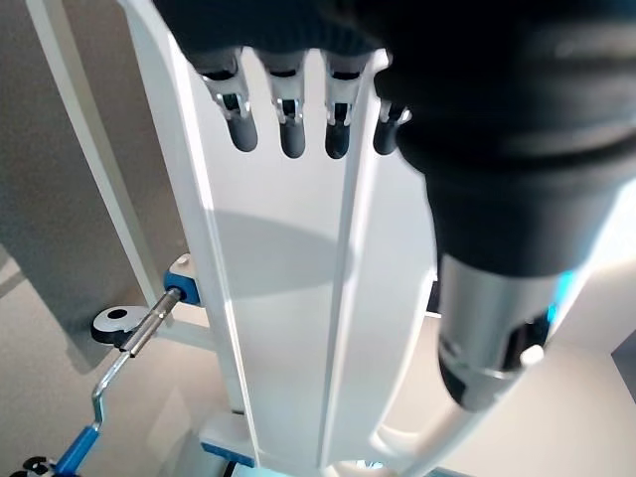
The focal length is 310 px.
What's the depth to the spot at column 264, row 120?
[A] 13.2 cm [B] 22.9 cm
B
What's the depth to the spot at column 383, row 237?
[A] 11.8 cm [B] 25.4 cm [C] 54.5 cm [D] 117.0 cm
B
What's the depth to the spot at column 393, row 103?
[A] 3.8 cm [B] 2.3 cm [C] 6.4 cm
C
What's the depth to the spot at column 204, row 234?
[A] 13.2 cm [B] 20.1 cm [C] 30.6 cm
C
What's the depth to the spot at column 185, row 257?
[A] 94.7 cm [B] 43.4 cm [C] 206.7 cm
B
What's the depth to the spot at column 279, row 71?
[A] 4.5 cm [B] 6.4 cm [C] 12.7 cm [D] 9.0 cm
C
